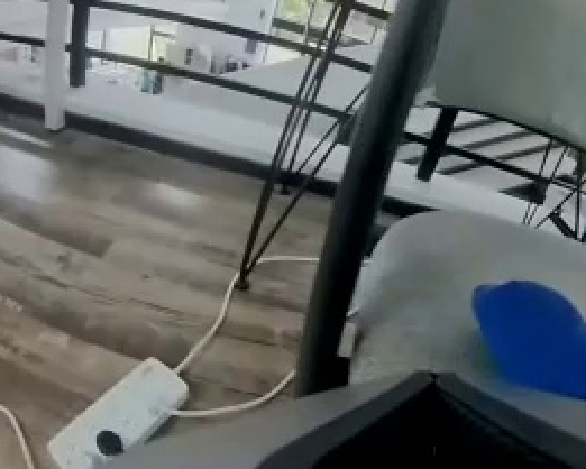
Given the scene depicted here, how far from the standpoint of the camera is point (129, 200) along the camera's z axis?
0.961 metres

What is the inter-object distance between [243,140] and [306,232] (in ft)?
1.372

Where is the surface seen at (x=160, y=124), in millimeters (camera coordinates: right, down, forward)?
(-466, -362, 1185)

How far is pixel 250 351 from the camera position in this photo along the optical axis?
2.119ft

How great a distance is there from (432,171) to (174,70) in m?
0.978

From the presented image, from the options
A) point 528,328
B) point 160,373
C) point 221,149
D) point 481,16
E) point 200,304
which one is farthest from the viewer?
point 221,149

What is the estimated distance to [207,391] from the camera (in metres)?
0.575

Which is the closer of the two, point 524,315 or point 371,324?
point 524,315

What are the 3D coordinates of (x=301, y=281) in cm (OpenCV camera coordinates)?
(1.8, 10.9, 80.9)

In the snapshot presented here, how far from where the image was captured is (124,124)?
1160 mm

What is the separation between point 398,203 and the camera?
107.0 centimetres

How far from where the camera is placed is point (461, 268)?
217 millimetres

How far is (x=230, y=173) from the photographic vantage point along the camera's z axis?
44.99 inches

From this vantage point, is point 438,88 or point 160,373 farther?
point 160,373

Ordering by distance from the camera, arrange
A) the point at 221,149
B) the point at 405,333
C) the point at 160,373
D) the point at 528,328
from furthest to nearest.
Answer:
the point at 221,149
the point at 160,373
the point at 405,333
the point at 528,328

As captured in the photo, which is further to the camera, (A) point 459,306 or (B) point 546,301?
(A) point 459,306

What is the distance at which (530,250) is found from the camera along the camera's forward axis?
25.1cm

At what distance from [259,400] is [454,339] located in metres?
0.490

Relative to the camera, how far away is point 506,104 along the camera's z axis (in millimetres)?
314

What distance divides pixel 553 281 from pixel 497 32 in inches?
9.97

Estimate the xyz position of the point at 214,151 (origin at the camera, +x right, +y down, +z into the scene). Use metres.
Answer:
(-0.259, -0.262, 1.132)

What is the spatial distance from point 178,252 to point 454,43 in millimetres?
744

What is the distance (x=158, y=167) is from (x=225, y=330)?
65.5 centimetres
